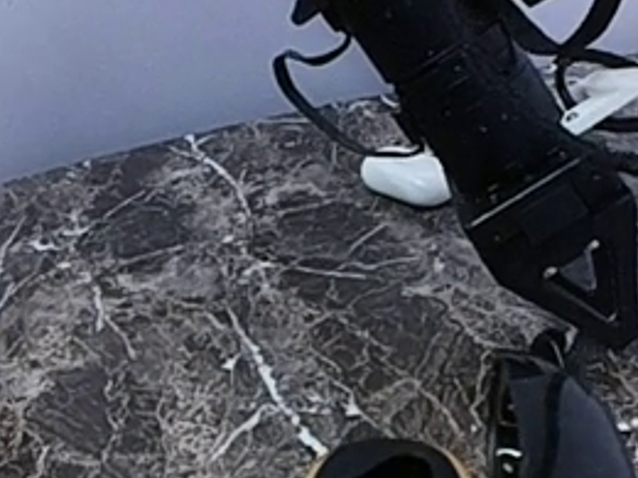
<question>Camera-to-surface at 148,118 range (inches)? Leave out the unit.</question>
<answer>27.6</answer>
<question>Is it the case that the surface at 622,297 is closer to the camera than the surface at 87,270?</question>
<answer>Yes</answer>
<question>I want the depth gap: how far behind the surface at 568,285 is the surface at 347,170 (inches)? Leave out the unit.</question>
<answer>8.7</answer>
